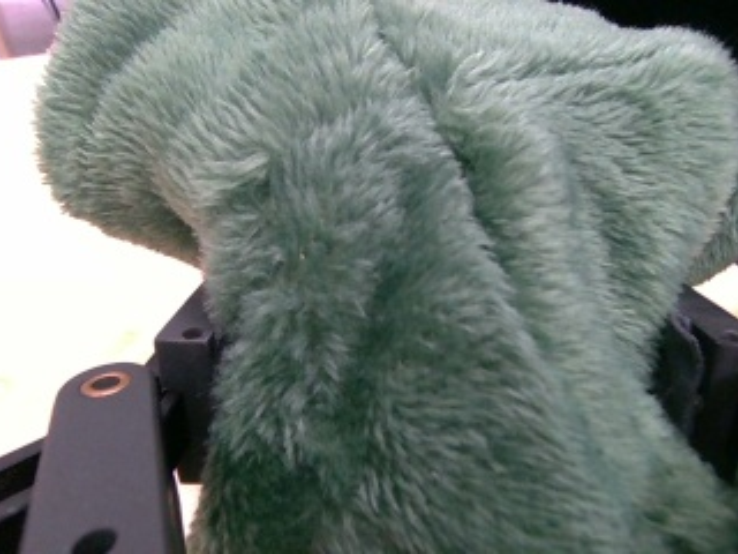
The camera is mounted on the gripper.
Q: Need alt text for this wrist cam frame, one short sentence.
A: A fluffy green plush item sits between the black jaws of a gripper, filling most of the view.
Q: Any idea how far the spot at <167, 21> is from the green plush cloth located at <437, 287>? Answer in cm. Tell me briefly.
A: Straight line: 6 centimeters.
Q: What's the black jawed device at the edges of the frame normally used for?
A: It's a gripper, used for grasping and holding objects.
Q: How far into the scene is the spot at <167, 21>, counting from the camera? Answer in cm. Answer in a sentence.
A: It's about 7 centimeters away.
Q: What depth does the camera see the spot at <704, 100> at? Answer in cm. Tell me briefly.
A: Close to 7 centimeters.
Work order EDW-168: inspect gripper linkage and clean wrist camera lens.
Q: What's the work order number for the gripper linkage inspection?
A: The work order number is EDW-168.
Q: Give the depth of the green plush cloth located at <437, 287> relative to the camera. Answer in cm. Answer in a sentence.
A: It's about 6 centimeters away.
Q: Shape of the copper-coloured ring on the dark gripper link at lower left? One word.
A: Round
